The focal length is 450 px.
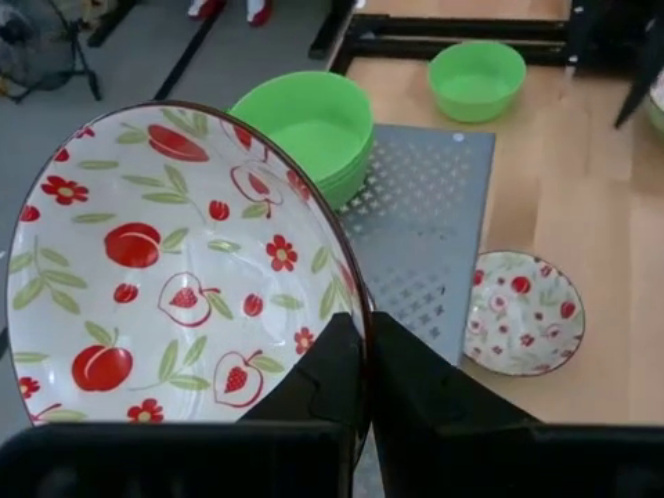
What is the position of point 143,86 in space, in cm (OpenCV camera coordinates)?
(-93.9, -80.7, 220.2)

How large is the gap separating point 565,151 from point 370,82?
0.959ft

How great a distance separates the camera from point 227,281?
15.3 centimetres

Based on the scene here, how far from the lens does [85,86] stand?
225.3 cm

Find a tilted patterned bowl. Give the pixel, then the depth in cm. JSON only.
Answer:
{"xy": [174, 270], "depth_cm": 15.7}

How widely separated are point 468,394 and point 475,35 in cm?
73.6

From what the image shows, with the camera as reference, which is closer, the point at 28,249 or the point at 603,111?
the point at 28,249

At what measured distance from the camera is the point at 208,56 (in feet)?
7.518

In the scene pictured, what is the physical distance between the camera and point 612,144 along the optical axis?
54.7cm

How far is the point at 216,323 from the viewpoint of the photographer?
0.154 meters

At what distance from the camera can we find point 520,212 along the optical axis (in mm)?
519

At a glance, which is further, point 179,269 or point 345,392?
point 179,269

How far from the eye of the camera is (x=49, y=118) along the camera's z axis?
7.087ft

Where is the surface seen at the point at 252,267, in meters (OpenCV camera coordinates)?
(-0.027, 0.006, 0.149)

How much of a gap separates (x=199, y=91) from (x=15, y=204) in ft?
3.125

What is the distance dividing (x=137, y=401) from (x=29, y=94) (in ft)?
9.062

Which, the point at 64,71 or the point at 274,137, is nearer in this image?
the point at 274,137

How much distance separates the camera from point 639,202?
1.639 ft
